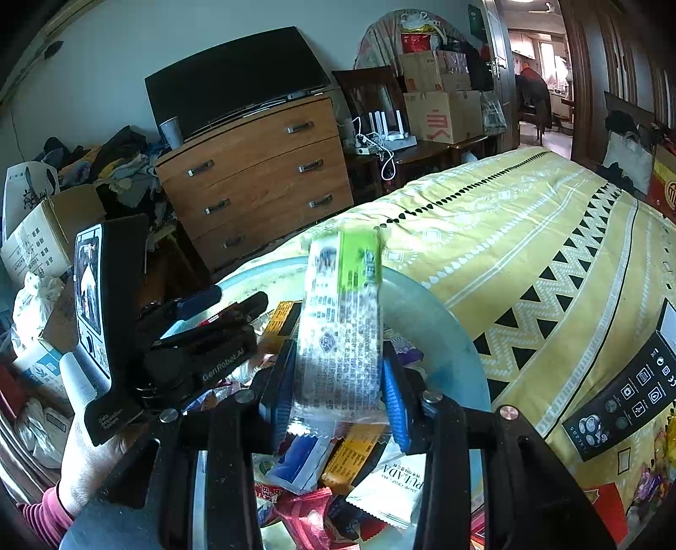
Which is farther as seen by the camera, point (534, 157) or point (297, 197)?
point (297, 197)

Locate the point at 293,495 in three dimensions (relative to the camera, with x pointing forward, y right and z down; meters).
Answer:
(0.152, -0.035, 0.171)

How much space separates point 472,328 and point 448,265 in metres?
0.127

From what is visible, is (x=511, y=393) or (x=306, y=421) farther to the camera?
(x=511, y=393)

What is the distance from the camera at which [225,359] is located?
125 millimetres

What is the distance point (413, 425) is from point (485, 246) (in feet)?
1.469

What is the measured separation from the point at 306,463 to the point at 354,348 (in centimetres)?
11.4

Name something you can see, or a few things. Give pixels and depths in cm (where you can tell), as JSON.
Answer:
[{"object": "bedspread", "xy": [528, 237], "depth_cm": 41.3}, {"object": "long green-and-white wafer pack", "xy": [342, 313], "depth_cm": 11.4}, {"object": "bowl", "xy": [440, 330], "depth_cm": 20.3}, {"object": "black remote control", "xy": [625, 389]}]

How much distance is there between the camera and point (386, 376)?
0.095 m

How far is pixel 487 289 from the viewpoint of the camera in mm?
360

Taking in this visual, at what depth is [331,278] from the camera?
0.123 metres

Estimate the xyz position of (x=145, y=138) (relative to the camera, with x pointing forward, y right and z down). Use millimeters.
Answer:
(787, -864, -642)

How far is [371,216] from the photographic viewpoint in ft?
1.806

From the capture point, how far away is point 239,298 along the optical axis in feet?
1.004

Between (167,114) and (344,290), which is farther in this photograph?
(167,114)

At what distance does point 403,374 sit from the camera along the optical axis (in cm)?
9.2

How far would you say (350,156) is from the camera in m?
1.162

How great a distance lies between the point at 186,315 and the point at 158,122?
3.580ft
